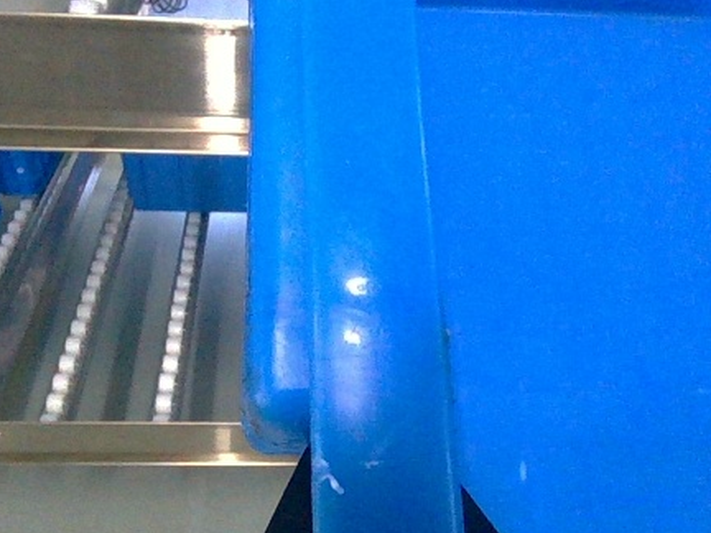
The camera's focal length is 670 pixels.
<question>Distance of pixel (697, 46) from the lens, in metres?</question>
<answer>Approx. 0.297 m</answer>
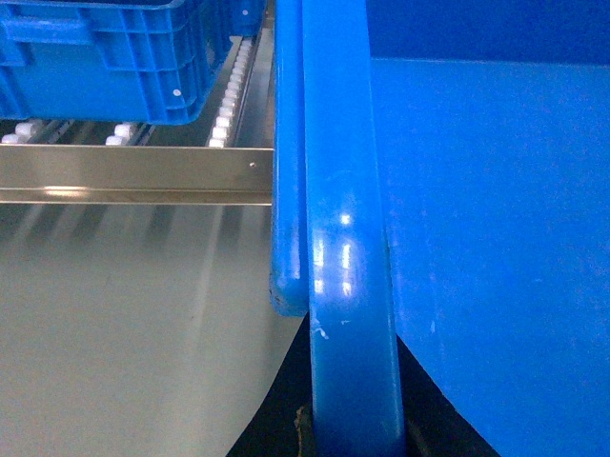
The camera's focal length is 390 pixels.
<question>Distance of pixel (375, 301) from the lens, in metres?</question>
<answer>Approx. 0.069 m</answer>
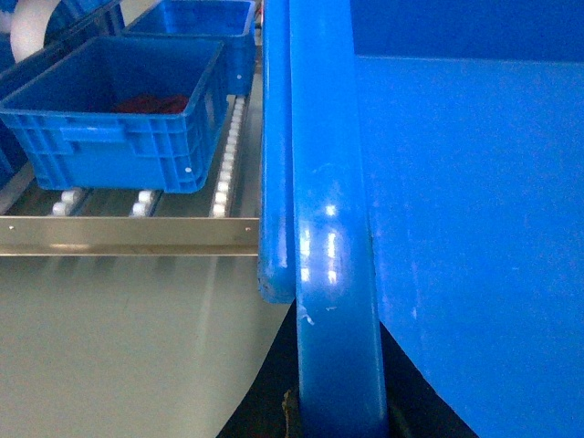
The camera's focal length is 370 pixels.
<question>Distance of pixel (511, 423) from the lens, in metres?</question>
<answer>Approx. 0.207 m</answer>
